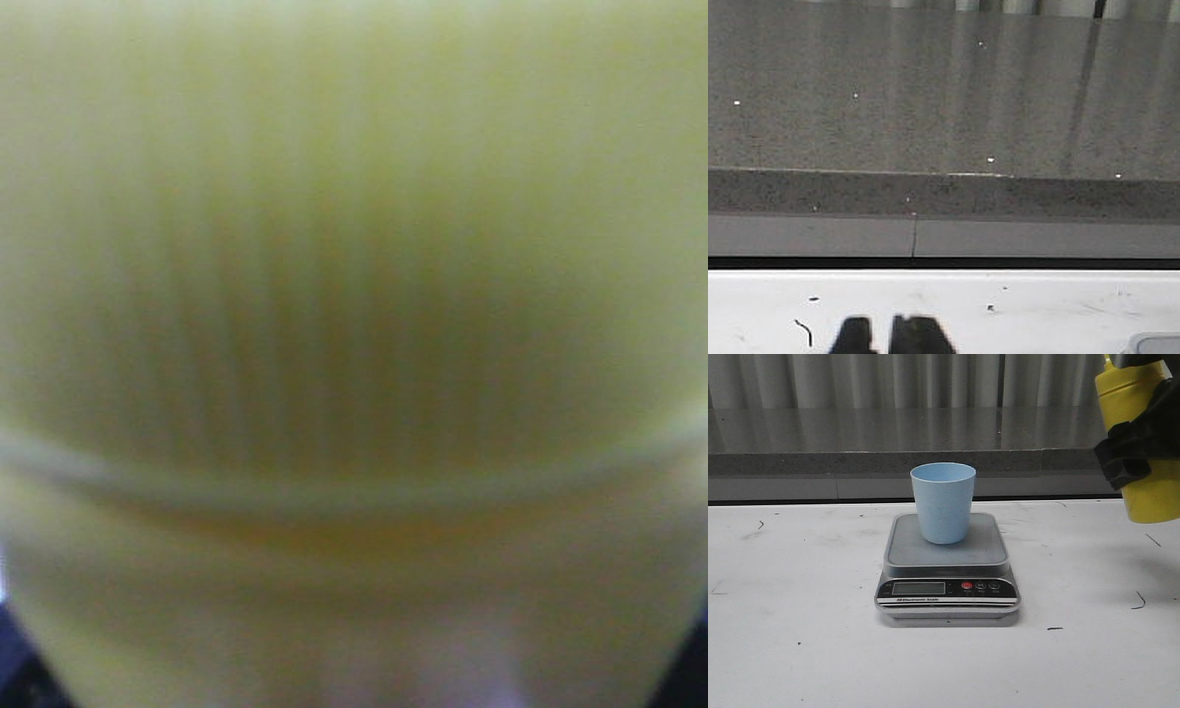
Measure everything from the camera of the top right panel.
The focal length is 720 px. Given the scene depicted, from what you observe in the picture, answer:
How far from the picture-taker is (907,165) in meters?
0.60

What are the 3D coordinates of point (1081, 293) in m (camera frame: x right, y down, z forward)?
(0.118, 0.101, 0.631)

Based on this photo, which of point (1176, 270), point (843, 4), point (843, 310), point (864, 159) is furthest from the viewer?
point (843, 4)

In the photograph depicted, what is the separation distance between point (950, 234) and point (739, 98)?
0.26m

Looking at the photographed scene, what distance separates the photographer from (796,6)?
42.67 inches

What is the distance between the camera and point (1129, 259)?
67.7 centimetres

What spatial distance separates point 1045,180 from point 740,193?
0.25 m

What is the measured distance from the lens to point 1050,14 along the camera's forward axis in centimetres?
121.7

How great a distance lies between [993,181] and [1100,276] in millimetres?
143

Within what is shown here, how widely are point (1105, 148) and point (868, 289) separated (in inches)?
10.16

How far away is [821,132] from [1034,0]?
0.65 m

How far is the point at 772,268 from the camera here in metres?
0.61

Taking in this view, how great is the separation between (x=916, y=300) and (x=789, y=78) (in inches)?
12.38

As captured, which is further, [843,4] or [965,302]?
[843,4]

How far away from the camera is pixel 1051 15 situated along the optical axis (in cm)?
119.1

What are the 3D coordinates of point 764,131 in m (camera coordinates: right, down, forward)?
(-0.161, -0.041, 0.639)

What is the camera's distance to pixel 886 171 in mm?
590

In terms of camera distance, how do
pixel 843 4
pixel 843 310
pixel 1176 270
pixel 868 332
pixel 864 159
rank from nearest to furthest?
pixel 868 332 → pixel 843 310 → pixel 864 159 → pixel 1176 270 → pixel 843 4

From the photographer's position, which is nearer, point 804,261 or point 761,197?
point 761,197

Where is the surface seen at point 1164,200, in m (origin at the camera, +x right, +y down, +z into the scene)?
(0.191, 0.021, 0.641)

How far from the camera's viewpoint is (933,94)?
774 millimetres

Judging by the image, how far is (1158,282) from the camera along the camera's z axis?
661 mm

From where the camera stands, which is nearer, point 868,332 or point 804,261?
point 868,332
